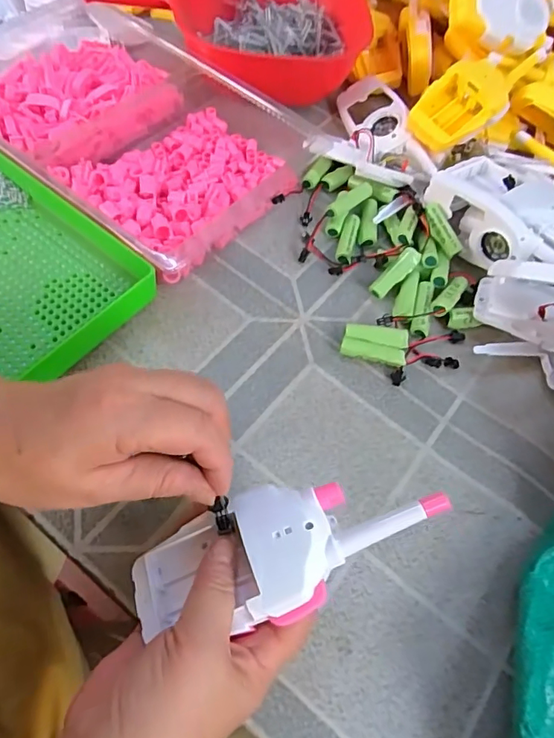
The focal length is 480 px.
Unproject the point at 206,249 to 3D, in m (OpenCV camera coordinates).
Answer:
(-0.059, -0.101, 0.403)

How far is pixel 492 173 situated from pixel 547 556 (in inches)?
13.57

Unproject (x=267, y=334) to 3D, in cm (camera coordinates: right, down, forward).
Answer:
(-0.8, -2.8, 39.2)

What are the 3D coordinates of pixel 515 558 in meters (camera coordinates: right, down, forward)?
(0.159, 0.127, 0.321)

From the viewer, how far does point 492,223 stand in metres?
0.397

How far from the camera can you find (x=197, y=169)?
17.39 inches

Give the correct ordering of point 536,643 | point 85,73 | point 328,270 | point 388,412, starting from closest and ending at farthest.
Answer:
point 536,643 → point 388,412 → point 328,270 → point 85,73

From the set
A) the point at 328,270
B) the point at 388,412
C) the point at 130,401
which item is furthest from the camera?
the point at 328,270

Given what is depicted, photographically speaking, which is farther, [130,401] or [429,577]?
[429,577]

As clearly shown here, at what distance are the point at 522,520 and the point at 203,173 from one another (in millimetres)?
380

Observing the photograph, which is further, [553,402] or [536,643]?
[553,402]

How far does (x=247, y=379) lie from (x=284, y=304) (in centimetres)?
7.9

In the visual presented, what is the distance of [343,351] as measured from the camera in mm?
382

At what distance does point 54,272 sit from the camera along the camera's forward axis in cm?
38.4

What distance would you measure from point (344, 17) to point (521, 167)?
281 millimetres

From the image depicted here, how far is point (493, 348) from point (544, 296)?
66 mm

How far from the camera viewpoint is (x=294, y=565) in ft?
0.784

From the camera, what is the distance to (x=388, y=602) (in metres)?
0.306

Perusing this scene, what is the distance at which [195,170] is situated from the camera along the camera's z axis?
0.441 meters

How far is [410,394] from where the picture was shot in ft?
1.234

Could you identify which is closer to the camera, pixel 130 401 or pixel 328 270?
pixel 130 401

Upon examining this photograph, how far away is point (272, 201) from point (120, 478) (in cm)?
30.5

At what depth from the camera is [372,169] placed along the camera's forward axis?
44.2 cm
